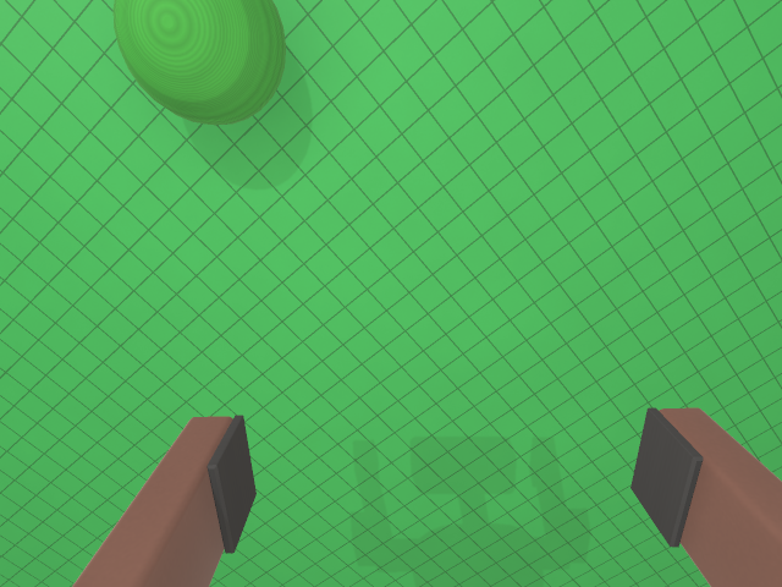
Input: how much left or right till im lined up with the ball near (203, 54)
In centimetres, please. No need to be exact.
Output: left: 7 centimeters
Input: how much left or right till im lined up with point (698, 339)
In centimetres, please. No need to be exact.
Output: right: 16 centimeters
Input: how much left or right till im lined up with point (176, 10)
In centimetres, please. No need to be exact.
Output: left: 8 centimeters
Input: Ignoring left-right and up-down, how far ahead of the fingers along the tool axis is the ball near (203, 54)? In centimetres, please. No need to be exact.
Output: 8 centimeters
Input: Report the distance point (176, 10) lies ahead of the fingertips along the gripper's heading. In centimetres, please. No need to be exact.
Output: 8 centimeters
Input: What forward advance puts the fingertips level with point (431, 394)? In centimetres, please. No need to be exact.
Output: 14 centimeters
